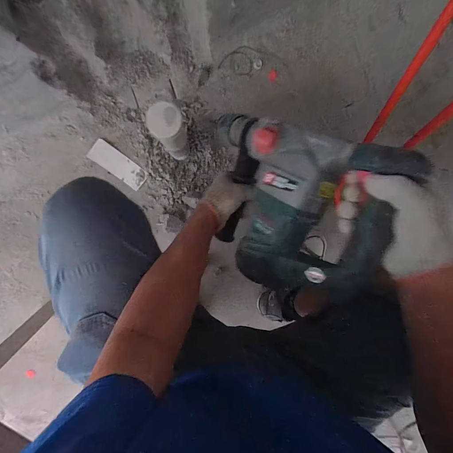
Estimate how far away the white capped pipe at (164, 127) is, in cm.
52.7
